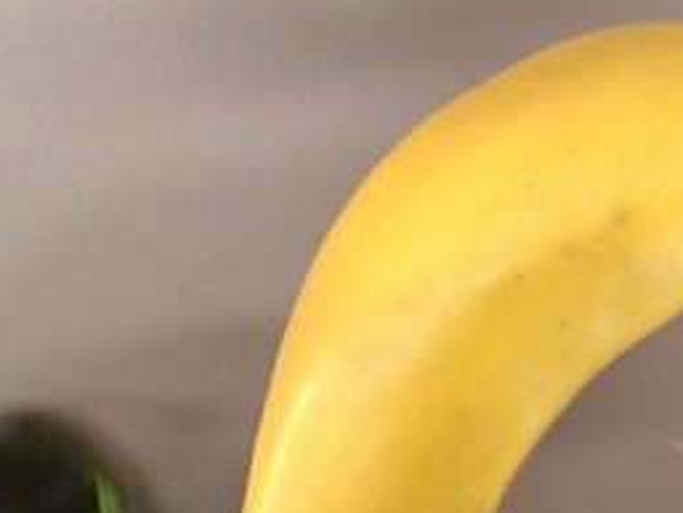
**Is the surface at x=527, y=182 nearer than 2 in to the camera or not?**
no

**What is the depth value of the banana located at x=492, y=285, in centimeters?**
That's 12.4 cm.

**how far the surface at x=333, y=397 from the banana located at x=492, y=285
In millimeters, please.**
About 24 mm.

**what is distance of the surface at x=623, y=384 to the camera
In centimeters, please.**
About 26.7 cm from the camera.

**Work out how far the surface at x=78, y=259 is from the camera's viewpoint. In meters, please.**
About 0.273 m from the camera.

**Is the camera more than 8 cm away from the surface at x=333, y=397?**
yes

